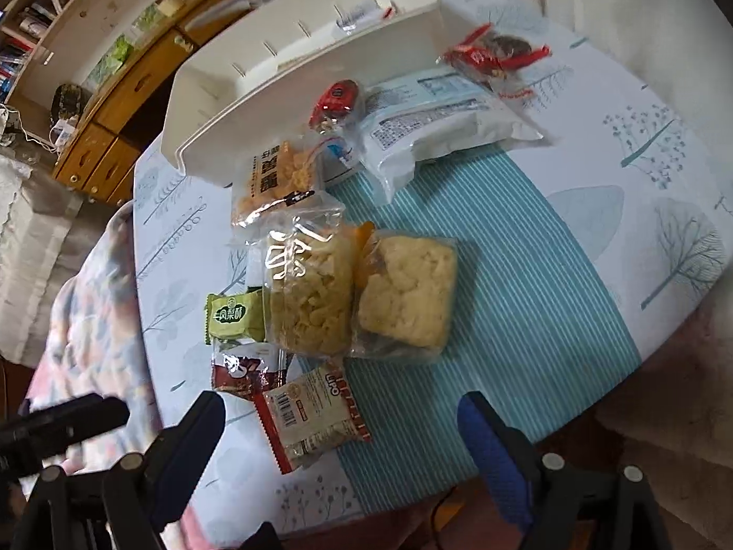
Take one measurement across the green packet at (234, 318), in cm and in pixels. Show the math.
Physical span ≈ 4.2 cm
Edges: (234, 294), (235, 342)
Span in pixels = √((235 - 234)² + (342 - 294)²) = 48 px
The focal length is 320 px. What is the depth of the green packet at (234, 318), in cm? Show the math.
Distance = focal length · physical span / span in pixels = 320 · 4.2 / 48 = 28.0 cm
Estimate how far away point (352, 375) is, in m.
0.231
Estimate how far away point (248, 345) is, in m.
0.264
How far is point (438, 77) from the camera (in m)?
0.221
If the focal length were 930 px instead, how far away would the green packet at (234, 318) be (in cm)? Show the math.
Distance = focal length · physical span / span in pixels = 930 · 4.2 / 48 = 81.4 cm
